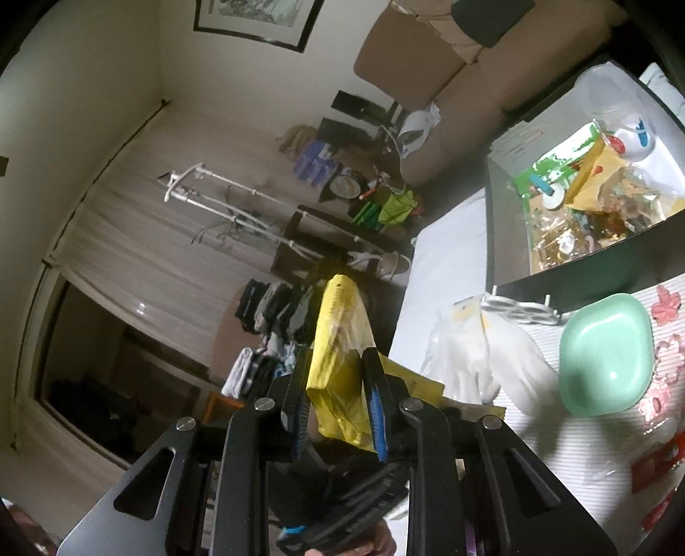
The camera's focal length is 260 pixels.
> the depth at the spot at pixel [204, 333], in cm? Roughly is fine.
Roughly 155 centimetres from the viewpoint.
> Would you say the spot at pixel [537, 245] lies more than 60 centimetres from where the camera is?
No
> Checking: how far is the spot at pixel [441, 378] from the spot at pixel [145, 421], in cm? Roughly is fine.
Approximately 359 centimetres.
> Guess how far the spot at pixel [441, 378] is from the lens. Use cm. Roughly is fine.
It's about 36 centimetres away.
